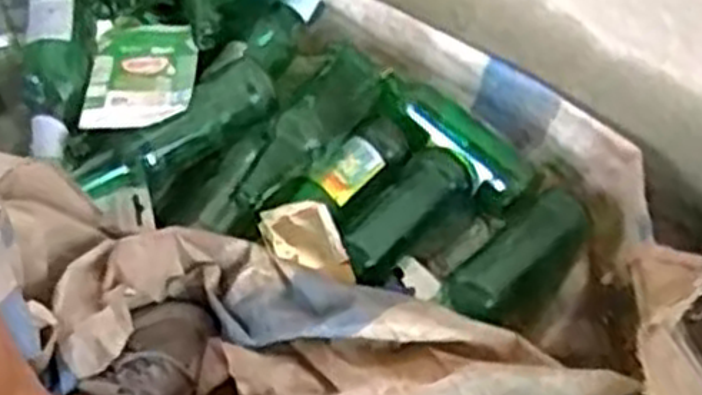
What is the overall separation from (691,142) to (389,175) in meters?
0.329

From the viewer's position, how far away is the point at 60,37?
103.3 cm

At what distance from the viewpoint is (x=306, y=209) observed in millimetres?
1010

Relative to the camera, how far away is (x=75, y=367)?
2.663 ft

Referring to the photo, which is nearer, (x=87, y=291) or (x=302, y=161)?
(x=87, y=291)

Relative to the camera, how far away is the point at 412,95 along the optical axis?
1.180 meters

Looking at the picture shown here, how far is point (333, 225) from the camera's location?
100.5 cm

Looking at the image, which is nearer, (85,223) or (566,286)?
(85,223)

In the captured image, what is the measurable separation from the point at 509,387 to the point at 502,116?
430mm

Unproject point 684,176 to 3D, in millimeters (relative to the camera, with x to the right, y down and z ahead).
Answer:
(368, -20, 1188)

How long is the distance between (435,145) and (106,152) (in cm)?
36.3

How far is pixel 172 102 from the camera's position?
3.162 ft

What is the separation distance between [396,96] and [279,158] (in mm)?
220

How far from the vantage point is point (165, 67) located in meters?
1.027

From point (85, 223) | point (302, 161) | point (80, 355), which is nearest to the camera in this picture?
point (80, 355)

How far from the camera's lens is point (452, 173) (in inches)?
42.56

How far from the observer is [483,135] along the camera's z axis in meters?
1.143

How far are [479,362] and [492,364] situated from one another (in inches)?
0.43

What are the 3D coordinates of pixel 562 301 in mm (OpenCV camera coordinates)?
(211, 106, 1045)

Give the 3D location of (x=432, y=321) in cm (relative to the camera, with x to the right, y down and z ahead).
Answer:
(7.0, 10.8, 88.2)

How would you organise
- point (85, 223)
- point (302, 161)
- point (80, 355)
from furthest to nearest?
point (302, 161) → point (85, 223) → point (80, 355)

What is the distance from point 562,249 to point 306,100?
12.08 inches

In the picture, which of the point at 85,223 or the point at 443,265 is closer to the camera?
the point at 85,223
